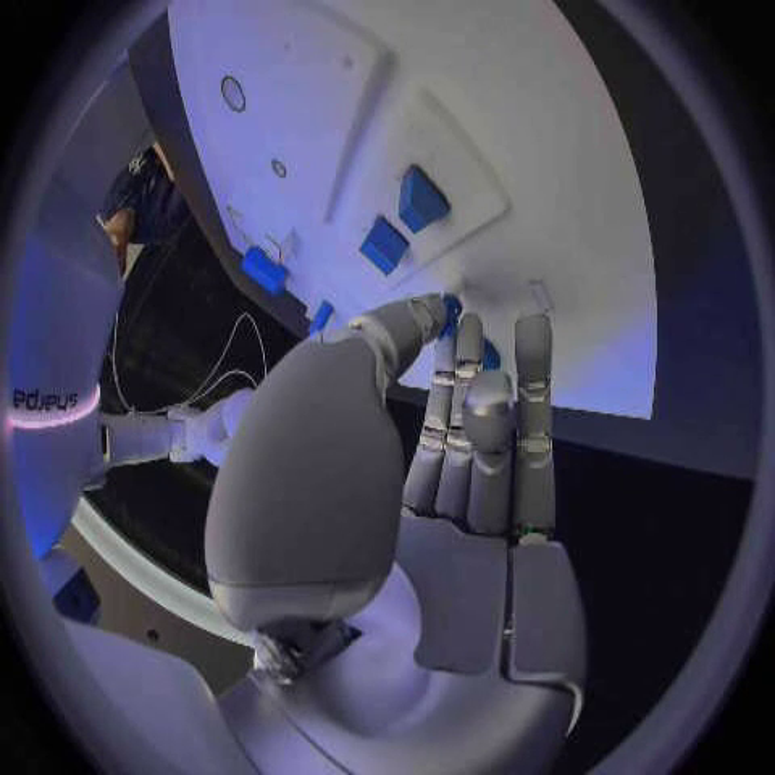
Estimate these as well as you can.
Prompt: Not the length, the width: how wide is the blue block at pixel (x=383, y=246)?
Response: 0.021 m.

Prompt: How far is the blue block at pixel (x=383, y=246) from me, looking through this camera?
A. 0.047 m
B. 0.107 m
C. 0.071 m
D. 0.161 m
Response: B.

